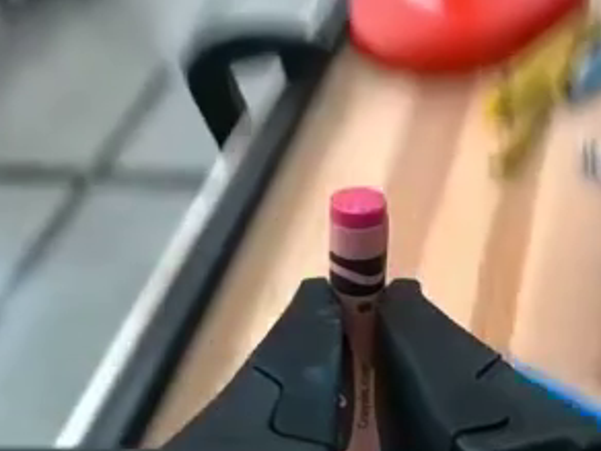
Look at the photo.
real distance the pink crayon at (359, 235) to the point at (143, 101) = 89.4 inches
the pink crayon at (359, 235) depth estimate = 3.8 inches
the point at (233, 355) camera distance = 12.1 inches
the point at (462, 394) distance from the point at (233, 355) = 9.7 inches
